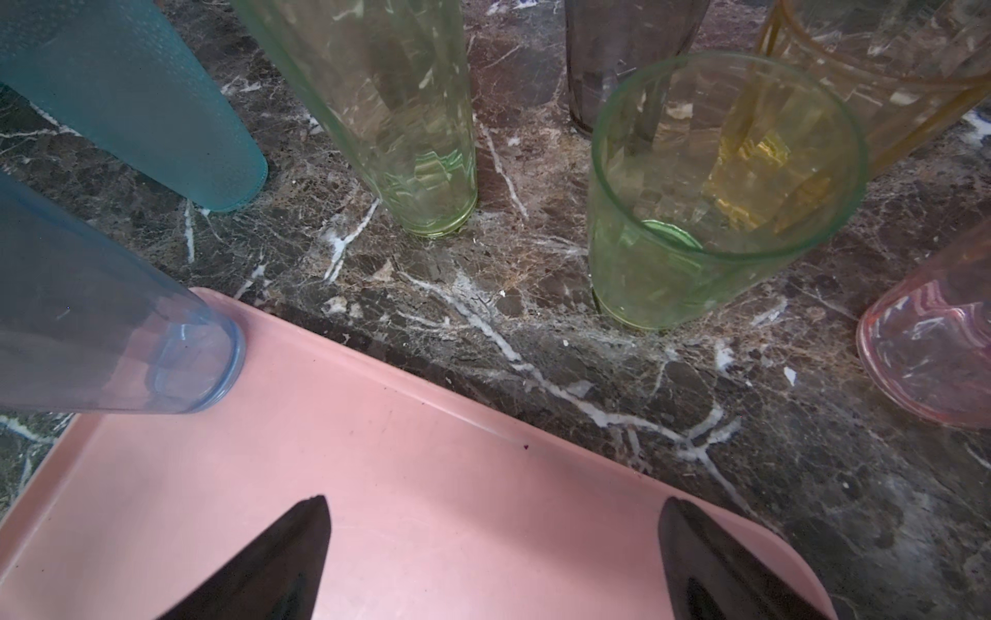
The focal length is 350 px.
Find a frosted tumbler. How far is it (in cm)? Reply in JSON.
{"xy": [98, 59], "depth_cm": 16.6}
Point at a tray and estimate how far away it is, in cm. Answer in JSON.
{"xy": [490, 522], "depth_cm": 16.7}
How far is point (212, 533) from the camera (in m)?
0.183
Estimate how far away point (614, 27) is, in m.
0.171
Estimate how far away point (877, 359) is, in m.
0.164
